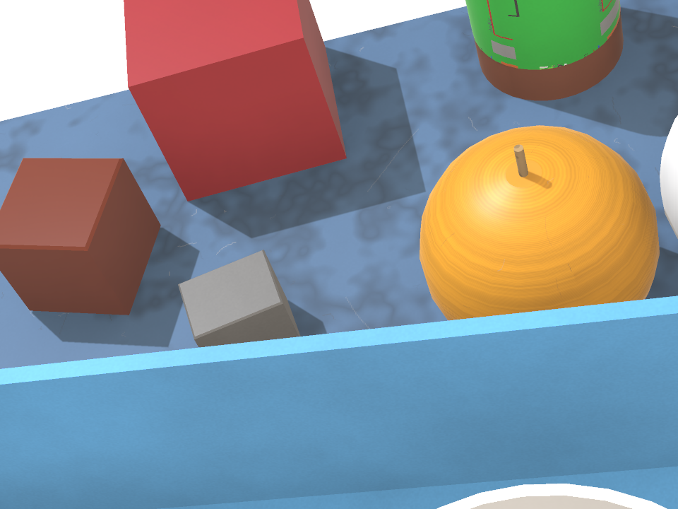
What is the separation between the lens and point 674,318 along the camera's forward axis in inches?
11.61

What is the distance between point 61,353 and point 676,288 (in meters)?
0.195

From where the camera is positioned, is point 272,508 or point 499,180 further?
point 272,508

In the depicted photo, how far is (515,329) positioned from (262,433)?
0.079 metres

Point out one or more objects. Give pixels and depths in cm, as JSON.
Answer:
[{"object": "block", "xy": [238, 304], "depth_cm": 38.7}]

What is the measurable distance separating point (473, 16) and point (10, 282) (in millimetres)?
174

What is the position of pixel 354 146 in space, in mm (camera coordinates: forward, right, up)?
(451, 5, 37)

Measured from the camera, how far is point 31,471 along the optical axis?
0.364 metres

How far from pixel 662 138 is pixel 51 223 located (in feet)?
0.641

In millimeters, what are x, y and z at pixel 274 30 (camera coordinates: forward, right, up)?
(410, -20, 70)

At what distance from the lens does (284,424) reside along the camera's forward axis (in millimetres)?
339

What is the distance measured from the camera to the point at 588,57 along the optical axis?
0.430m

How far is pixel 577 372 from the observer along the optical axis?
0.314 metres

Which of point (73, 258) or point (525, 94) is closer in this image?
point (73, 258)

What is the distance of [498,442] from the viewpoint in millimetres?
342

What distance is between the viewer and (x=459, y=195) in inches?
13.85

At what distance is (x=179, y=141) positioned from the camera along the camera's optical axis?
431mm
